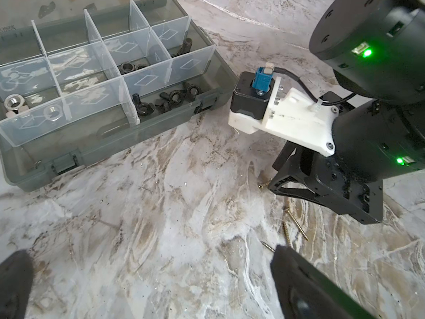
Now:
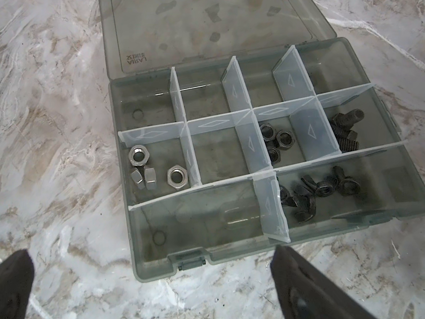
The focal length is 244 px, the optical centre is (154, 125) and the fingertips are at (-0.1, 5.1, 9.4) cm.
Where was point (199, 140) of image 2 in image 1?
[72, 85]
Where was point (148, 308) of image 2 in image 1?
[36, 227]
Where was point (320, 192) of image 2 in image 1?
[174, 101]
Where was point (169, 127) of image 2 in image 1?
[34, 67]
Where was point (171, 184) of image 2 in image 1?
[47, 119]
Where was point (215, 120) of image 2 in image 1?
[76, 56]
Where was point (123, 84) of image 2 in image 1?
out of view
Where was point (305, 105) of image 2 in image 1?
[149, 40]
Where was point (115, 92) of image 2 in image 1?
out of view
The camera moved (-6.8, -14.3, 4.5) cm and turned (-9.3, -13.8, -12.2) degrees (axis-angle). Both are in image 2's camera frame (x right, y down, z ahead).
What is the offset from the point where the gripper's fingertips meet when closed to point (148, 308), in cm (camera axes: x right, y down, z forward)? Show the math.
Match in image 1: (36, 227)
Lens distortion: small
Without the rotation = (36, 227) rotated by (9.3, 13.8, 12.2) degrees = (93, 159)
Parallax in y = 159 - 308 = -149 px
Pixels from centre = 159 - 125 = 34 px
Depth = (focal length * move down - pixels from centre * move ahead) / parallax = (244 * (-14.3) - 34 * 4.5) / (-149) = (-3489.2 - 153) / (-149) = -3642.2 / (-149) = 24.4 cm
Right of the camera ~ -0.5 cm
Down from the camera ~ 17.1 cm
Offset = (right, down, depth) - fingertips = (-0.5, 17.1, 24.4) - (-0.1, 5.1, 9.4) = (-0.4, 12.0, 15.0) cm
Is that point where the fingertips would close? no
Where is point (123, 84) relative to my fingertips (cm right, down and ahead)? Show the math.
Match in image 1: out of view, so can't triangulate
Depth ~ 29.8 cm
Right of the camera ~ -3.7 cm
Down from the camera ~ -4.7 cm
Offset = (right, down, depth) - fingertips = (-3.7, -4.7, 29.8) - (-0.1, 5.1, 9.4) = (-3.6, -9.8, 20.4) cm
Is that point where the fingertips would close? no
